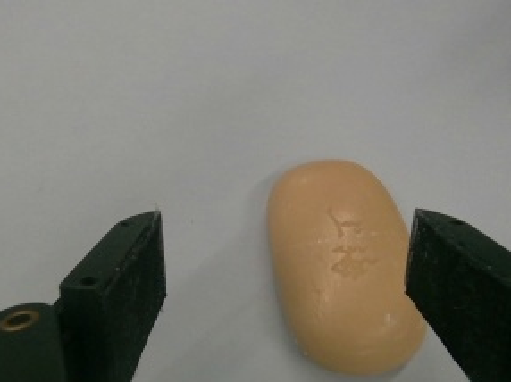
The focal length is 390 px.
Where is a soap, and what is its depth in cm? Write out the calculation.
Position in the image: (342, 263)
Opposite edges: (323, 161), (363, 373)
Size in pixels = √((363 − 323)² + (373 − 161)²) = 216 px
Actual size ≈ 8.9 cm
Distance = focal length × actual size ÷ size in pixels = 390 × 8.9 ÷ 216 = 16.1 cm
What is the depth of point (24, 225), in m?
0.188
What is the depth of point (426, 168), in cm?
19.6
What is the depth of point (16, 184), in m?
0.199
